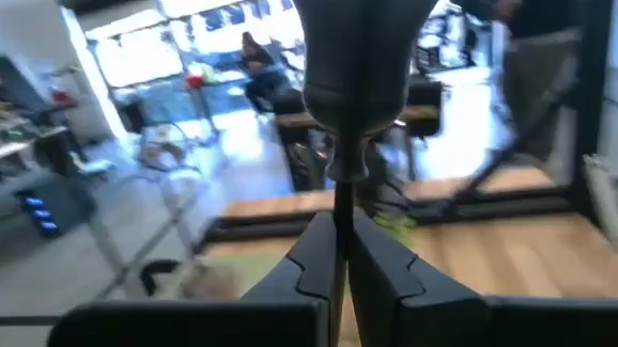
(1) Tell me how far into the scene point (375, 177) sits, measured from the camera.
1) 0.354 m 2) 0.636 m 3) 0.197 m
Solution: 2) 0.636 m
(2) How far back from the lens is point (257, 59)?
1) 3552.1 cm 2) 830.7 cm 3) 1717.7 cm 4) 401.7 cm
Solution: 4) 401.7 cm
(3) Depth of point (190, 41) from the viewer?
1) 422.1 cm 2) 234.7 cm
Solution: 1) 422.1 cm
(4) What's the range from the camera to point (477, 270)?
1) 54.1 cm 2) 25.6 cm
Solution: 1) 54.1 cm
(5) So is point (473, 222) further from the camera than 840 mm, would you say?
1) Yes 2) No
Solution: 2) No
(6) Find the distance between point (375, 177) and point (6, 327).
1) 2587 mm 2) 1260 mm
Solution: 1) 2587 mm
